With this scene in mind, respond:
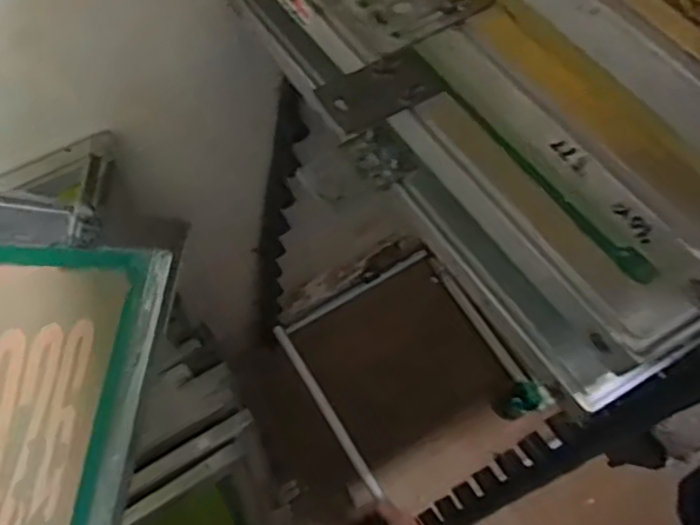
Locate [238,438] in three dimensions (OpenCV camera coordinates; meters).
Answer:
(-0.187, 0.280, 1.052)

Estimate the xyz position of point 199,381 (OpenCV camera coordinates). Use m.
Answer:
(-0.253, 0.195, 1.064)

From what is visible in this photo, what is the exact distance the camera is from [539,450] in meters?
0.827

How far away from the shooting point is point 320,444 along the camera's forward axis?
1458 millimetres

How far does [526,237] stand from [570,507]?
1.338 m

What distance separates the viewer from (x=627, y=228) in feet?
1.233

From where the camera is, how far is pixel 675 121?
0.313 metres

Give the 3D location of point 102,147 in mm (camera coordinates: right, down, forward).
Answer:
(-286, -132, 715)

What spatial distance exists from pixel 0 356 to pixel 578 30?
453mm

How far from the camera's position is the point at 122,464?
2.453 ft

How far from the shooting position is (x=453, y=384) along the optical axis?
62.62 inches

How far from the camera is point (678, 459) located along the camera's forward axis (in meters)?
1.600

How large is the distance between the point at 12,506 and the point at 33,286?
0.671 feet

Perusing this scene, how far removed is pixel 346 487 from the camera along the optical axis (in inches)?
57.27

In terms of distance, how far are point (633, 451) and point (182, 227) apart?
1272mm

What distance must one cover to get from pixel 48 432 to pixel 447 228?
413 millimetres

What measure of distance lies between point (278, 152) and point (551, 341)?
1.818 feet

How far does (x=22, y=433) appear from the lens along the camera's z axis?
1.819 feet
